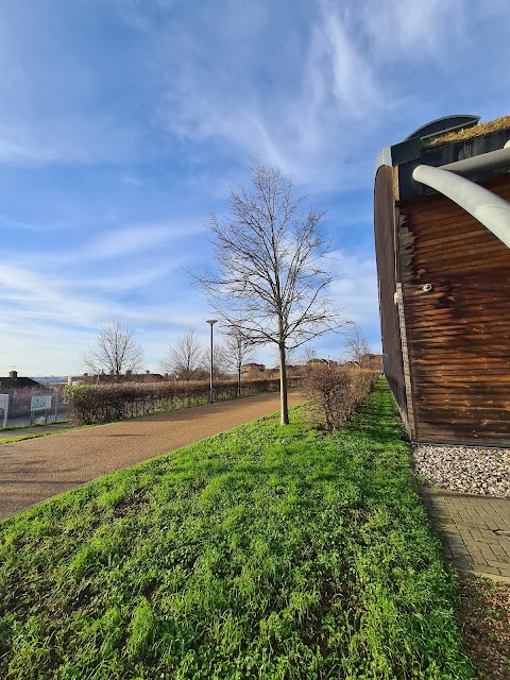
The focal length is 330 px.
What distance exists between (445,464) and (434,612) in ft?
12.9

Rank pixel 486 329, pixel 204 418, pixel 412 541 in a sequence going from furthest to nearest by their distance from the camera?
pixel 204 418
pixel 486 329
pixel 412 541

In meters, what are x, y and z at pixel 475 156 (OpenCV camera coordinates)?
(3.21, -2.67, 4.73)

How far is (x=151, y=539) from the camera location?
3191 millimetres

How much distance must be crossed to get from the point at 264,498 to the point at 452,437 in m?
3.60

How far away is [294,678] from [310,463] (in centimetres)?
339

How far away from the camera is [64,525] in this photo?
358 centimetres

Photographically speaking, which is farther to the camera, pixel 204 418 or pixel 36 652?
pixel 204 418

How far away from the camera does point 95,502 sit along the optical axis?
4.11m

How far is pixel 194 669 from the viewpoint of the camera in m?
1.96

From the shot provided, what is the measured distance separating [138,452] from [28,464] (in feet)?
6.55

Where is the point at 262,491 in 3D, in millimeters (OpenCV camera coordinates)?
(101, 1923, 4129)

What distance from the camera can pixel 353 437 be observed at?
711 cm

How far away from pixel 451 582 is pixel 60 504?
429cm

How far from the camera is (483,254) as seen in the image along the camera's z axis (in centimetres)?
505

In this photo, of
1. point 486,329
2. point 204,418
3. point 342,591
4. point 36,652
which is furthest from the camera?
point 204,418

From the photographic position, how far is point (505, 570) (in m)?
2.83

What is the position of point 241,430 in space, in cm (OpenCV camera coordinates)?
(-34, 235, 841)

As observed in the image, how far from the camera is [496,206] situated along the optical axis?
332 cm

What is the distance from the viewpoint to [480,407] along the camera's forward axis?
5.28m

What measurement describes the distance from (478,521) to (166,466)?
4308mm

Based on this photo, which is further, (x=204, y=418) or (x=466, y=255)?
(x=204, y=418)

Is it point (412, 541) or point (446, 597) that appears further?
point (412, 541)
